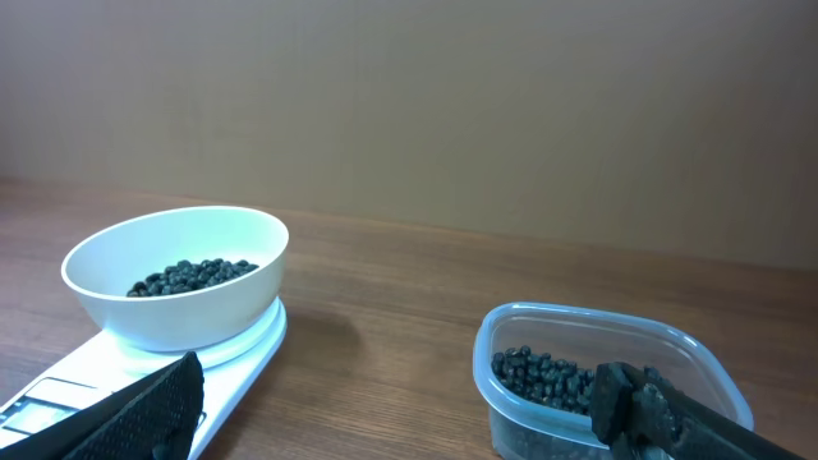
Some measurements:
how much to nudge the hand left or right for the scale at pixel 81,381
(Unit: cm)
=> Left by 24.4 cm.
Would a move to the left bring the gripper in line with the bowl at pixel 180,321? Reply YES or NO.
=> YES.
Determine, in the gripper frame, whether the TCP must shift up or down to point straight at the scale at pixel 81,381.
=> Down.
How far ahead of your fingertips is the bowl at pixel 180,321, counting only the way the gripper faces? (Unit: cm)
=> 16.2 cm.
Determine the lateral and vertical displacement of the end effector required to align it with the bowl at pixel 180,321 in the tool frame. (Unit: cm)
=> Left by 15.7 cm / down by 10.7 cm.
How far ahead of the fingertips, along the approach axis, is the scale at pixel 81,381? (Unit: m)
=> 0.159 m.
